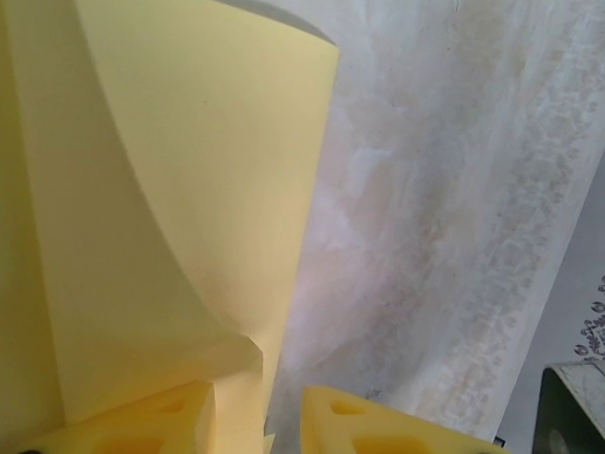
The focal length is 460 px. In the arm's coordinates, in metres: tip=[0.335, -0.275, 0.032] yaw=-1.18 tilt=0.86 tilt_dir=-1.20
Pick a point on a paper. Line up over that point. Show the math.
Paper: at (175, 104)
Spot straight below the gripper: (221, 380)
Gap right in the picture ≈ -0.005 m
Gap up in the picture ≈ 0.059 m
Picture right, in the arm's axes = (cos(yaw), sin(yaw)) = (cos(-1.18), sin(-1.18)) = (0.381, -0.925)
Picture up, in the arm's axes = (-sin(yaw), cos(yaw)) = (0.925, 0.381)
Move = gap right × picture right + gap up × picture up = -0.005 × (0.381, -0.925) + 0.059 × (0.925, 0.381) = (0.053, 0.027) m
Goal = tip + move = (0.335, -0.275) + (0.053, 0.027) = (0.388, -0.248) m
Length of the move = √(0.053² + 0.027²) = 0.059 m
Lined up before the move (within 0.02 m)? 0.059 ≥ 0.02, so no
